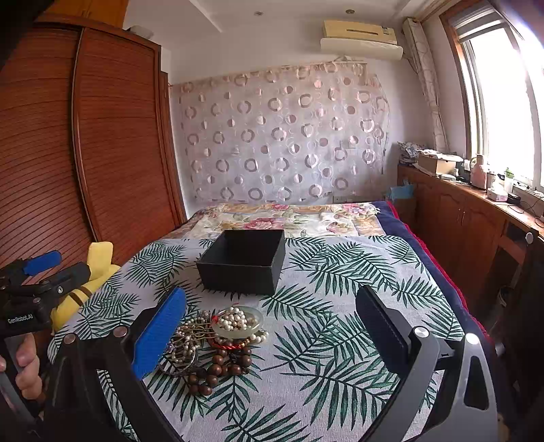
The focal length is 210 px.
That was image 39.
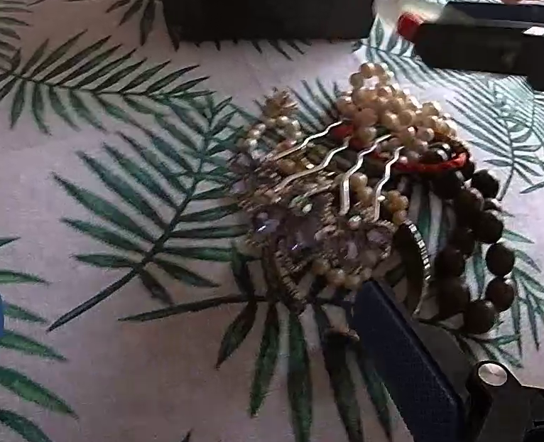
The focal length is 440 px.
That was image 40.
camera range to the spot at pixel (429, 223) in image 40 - 0.2 m.
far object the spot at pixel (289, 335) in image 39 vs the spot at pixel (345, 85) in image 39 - The spot at pixel (345, 85) in image 39.
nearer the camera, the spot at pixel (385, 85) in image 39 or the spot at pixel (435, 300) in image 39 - The spot at pixel (435, 300) in image 39.
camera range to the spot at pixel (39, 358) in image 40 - 0.1 m.
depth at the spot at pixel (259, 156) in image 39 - 2.1 m.
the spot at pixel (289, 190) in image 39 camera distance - 2.2 m.
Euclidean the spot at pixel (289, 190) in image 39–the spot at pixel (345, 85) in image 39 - 1.3 m.
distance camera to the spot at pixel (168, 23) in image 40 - 0.2 m.
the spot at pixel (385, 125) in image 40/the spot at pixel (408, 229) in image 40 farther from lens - The spot at pixel (385, 125) in image 40.
